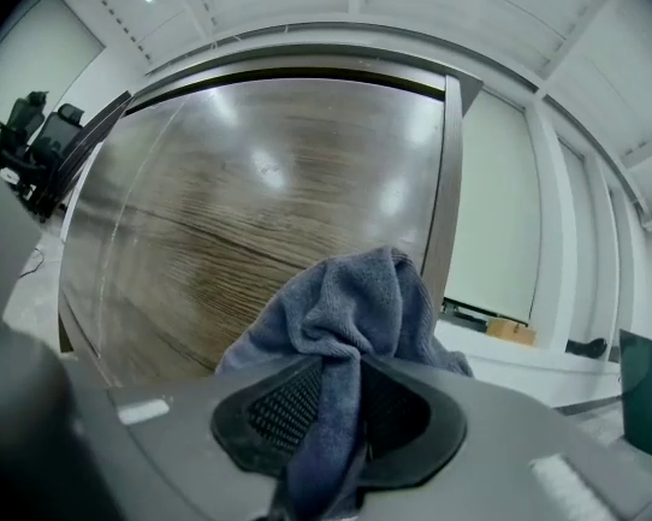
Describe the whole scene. A gripper holds a bunched blue-grey cloth in front of a shiny, wood-grained surface with a dark frame. Around it is a bright room with white walls, pale window-like panels and a white ceiling. Black chairs stand at the left, and a small light-brown object sits on the ledge at the right.
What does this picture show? It shows a wide-angle view of a gripper with black fingers holding a soft blue-grey cloth by a glossy wood-grained surface in a white room.
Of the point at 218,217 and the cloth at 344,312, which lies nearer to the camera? the cloth
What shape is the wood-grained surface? It looks like a rectangle, with its edges curved by the wide-angle lens.
